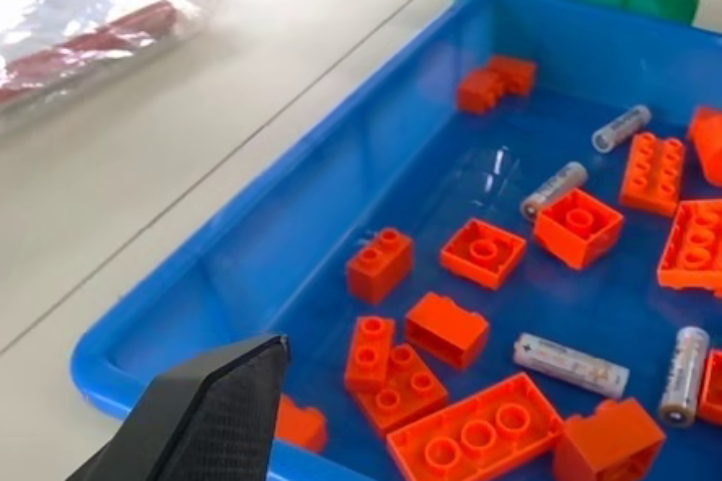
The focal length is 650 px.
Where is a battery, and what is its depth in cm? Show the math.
Location: (537, 354)
Edges: (513, 345), (624, 385)
Span in pixels = √((624 - 513)² + (385 - 345)²) = 118 px
Real span ≈ 4.5 cm
Distance = focal length × real span / span in pixels = 650 × 4.5 / 118 = 24.8 cm
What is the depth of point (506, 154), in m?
0.368
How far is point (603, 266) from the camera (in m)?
0.306
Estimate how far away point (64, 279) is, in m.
0.293
